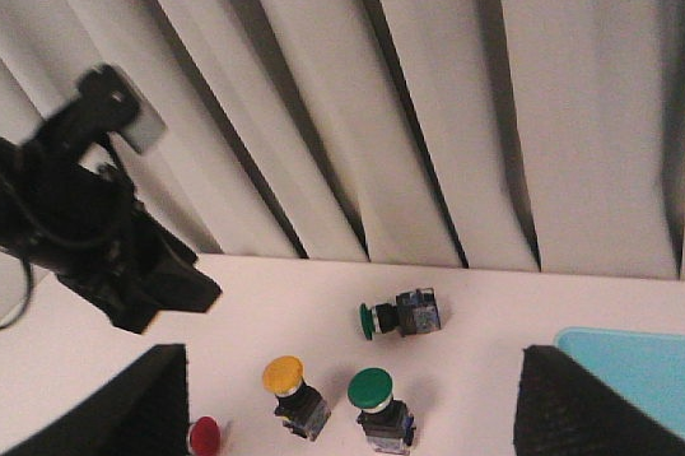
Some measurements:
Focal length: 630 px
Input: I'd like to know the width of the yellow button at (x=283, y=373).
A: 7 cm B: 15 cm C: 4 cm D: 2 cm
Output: C
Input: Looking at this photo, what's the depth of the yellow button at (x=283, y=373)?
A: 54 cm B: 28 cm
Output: A
